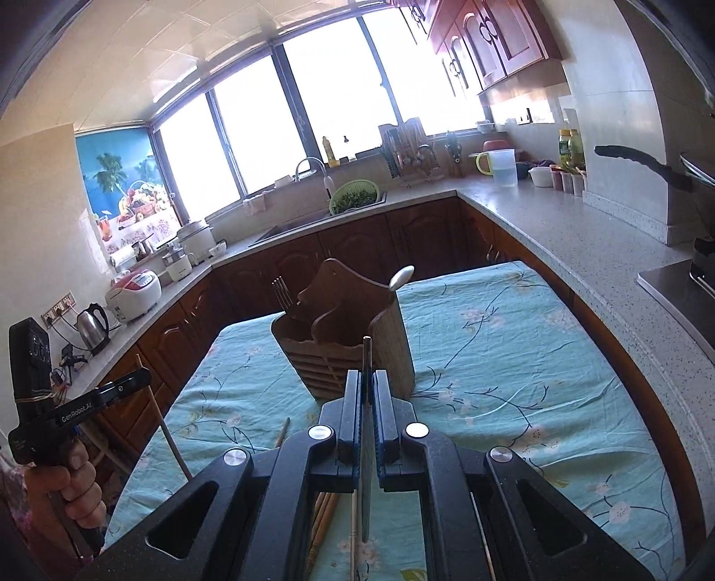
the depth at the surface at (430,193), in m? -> 1.104 m.
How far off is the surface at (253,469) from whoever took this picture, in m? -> 0.064 m.
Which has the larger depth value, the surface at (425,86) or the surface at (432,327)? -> The surface at (425,86).
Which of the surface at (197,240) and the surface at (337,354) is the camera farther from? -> The surface at (197,240).
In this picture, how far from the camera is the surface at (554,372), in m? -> 0.261 m.
